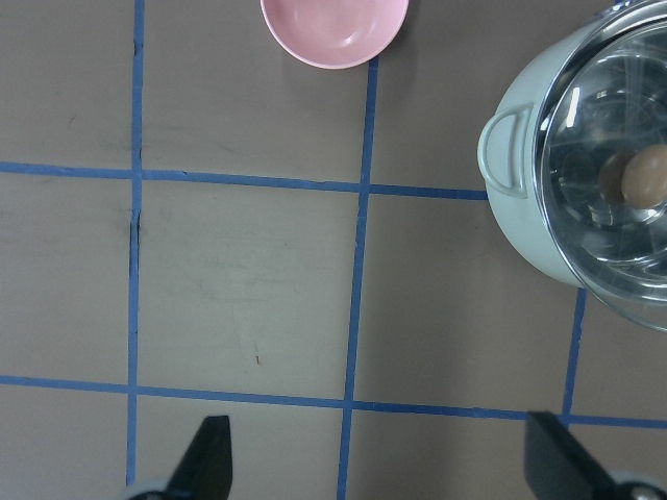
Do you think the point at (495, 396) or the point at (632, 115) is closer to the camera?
the point at (632, 115)
